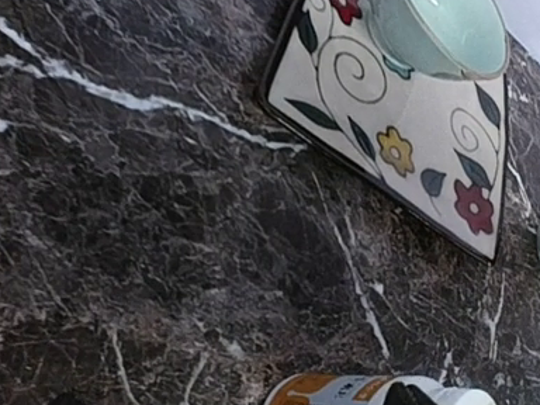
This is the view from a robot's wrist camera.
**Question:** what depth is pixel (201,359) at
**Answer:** about 8.4 inches

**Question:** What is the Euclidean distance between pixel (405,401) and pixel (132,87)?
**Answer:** about 7.7 inches

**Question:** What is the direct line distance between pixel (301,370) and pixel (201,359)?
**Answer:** about 2.2 inches

